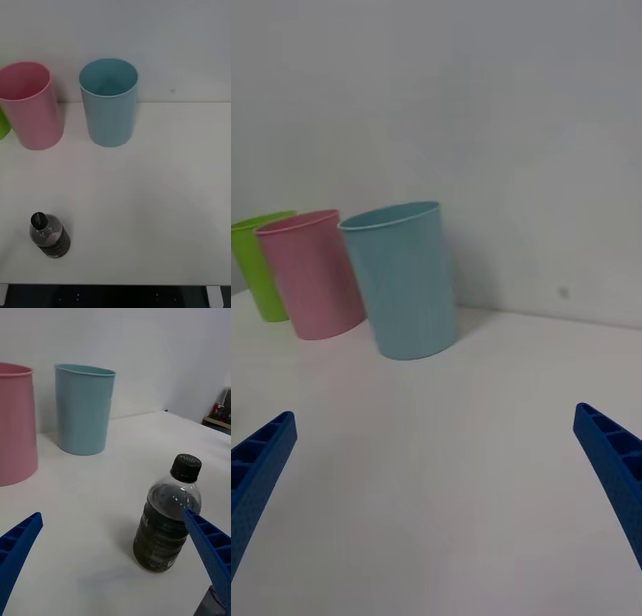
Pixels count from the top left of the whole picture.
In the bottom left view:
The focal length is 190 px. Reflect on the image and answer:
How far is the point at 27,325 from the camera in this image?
0.47 m

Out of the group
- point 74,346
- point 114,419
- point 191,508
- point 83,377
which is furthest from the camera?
point 114,419

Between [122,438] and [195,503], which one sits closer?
[195,503]

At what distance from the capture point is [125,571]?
27.8 cm

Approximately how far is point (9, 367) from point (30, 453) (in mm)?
193

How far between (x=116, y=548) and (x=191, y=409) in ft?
4.08

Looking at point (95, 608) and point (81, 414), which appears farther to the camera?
point (81, 414)

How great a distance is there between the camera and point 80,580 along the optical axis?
0.842 feet

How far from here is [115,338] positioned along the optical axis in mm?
643

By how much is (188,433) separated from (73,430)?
551 mm

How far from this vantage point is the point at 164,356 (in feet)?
2.80

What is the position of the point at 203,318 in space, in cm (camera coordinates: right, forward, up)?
(42.6, 90.3, 69.4)

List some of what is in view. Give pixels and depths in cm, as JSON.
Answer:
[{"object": "bottle", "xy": [166, 532], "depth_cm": 23.7}]

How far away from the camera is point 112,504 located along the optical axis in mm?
396

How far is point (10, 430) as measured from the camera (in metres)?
0.35

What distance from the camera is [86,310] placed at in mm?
538

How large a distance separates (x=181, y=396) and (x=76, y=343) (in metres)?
0.77

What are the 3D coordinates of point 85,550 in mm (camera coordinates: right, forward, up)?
(-46, 297, -138)
